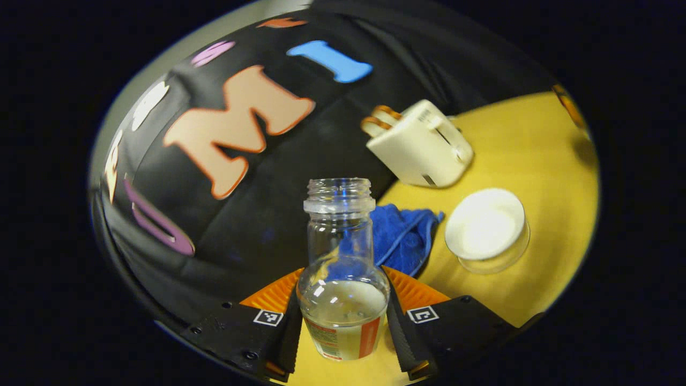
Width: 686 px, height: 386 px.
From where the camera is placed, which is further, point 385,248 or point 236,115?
point 236,115

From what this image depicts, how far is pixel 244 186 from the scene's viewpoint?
1.309 ft

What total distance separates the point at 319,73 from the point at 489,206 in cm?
56.8

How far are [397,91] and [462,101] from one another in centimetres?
27.8

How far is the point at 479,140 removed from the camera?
312 mm

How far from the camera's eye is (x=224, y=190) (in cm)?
38.1

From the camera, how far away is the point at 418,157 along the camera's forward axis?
11.52 inches

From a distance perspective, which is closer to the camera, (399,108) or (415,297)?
(415,297)

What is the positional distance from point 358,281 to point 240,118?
486 millimetres

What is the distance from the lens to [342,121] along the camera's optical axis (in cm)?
45.1

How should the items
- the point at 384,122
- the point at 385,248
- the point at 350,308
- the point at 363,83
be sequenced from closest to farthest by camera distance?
the point at 350,308, the point at 385,248, the point at 384,122, the point at 363,83

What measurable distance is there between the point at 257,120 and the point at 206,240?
16.54 inches

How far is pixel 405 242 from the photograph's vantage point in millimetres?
245

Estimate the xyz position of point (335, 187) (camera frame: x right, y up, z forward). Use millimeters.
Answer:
(-4, 5, 88)

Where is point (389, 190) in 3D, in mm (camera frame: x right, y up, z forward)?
(150, 21, 522)

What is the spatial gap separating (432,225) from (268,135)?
436 mm

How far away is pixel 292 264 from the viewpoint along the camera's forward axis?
0.486m

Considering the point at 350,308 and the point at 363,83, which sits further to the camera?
the point at 363,83

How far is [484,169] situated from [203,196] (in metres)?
0.684

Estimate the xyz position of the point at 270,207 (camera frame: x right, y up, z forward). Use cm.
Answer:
(-19.0, -3.4, 43.0)

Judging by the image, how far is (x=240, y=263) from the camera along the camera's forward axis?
1.406 ft

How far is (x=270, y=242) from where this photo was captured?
0.448 meters

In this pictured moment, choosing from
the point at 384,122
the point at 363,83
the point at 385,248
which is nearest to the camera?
the point at 385,248
